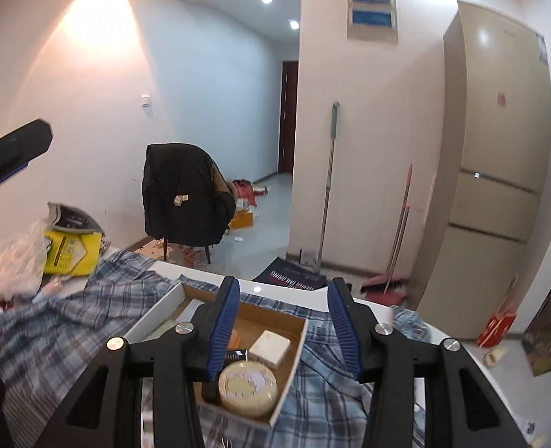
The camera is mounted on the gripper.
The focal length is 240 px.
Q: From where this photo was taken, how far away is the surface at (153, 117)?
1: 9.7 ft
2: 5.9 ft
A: 2
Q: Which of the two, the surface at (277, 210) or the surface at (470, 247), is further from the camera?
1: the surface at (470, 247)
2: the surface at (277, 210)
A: 2
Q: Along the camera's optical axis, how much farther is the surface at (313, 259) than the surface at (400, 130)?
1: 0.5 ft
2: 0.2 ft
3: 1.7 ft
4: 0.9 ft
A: 3
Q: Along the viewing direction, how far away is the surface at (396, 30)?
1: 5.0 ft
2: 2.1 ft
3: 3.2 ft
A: 3
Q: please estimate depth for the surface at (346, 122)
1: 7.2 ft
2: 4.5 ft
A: 2
